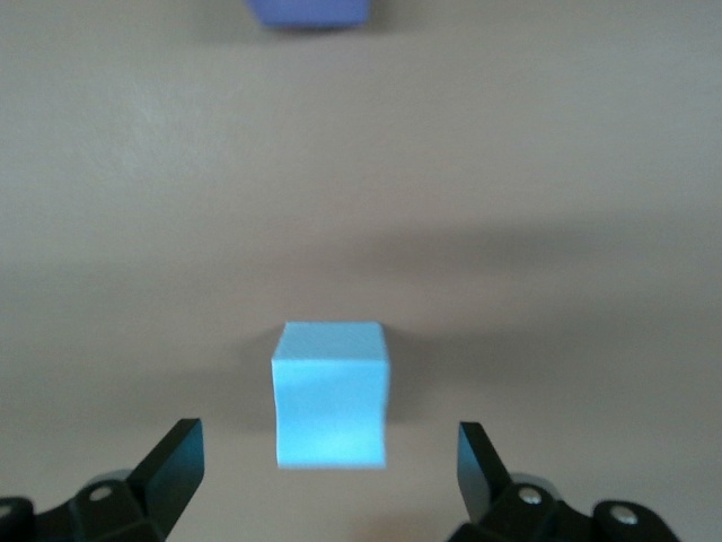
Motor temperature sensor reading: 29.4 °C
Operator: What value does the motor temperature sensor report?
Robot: 29.4 °C
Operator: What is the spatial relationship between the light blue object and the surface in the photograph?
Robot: The light blue object is resting on the plain greyish surface.
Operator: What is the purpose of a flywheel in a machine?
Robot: A flywheel stores rotational energy and helps to keep the speed of a machine steady.
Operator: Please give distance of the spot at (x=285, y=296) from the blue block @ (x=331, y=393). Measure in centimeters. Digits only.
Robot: 8.0
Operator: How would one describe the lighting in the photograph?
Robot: Dim, with soft shadows
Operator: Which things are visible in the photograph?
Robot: The photograph shows a light blue block, part of a darker blue object, two black gripper fingers and a plain greyish surface.
